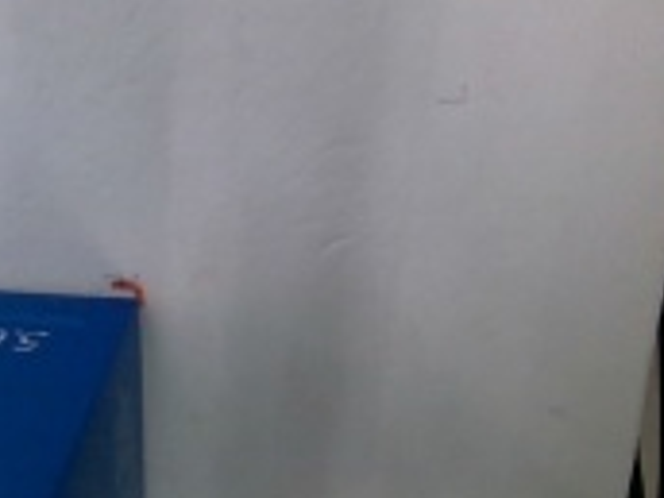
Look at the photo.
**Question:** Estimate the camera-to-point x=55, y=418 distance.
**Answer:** Maybe 7.1 inches.

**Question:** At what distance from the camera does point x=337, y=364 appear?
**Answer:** Roughly 9.7 inches from the viewpoint.

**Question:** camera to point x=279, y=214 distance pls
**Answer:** 9.0 inches, roughly.

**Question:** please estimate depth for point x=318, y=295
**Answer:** Maybe 9.4 inches.

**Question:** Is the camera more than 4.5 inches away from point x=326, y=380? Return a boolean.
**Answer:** true

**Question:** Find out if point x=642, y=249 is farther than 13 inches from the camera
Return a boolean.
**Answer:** false

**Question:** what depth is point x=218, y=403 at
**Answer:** Looks like 9.8 inches.

